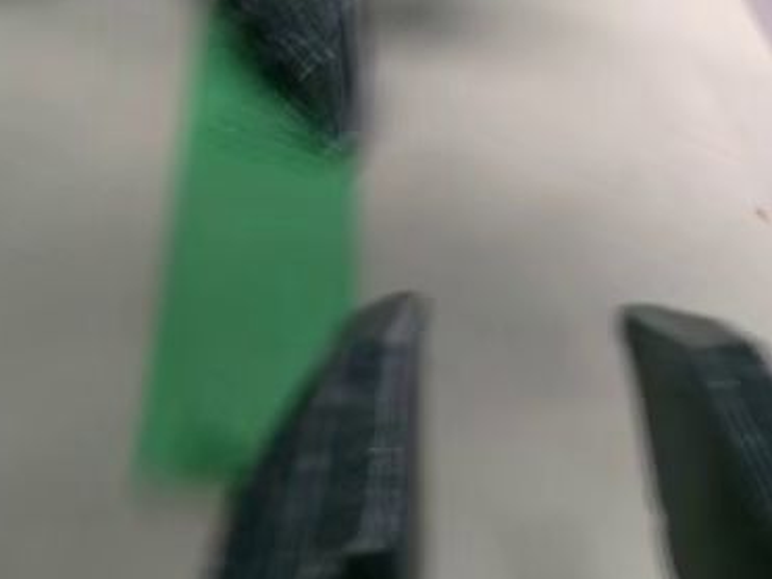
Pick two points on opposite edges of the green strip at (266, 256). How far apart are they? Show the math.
Actual size ≈ 3.6 cm
Edge pixels: (170, 243), (353, 269)
Apparent size = √((353 - 170)² + (269 - 243)²) = 185 px
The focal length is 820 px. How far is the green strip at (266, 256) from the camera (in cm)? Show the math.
Distance from the camera = focal length · actual size / apparent size = 820 · 3.6 / 185 = 16.0 cm
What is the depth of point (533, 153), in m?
0.212
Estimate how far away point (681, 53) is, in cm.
27.8
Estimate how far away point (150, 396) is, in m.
0.136
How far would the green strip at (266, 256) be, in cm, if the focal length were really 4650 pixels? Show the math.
Distance from the camera = focal length · actual size / apparent size = 4650 · 3.6 / 185 = 90.5 cm
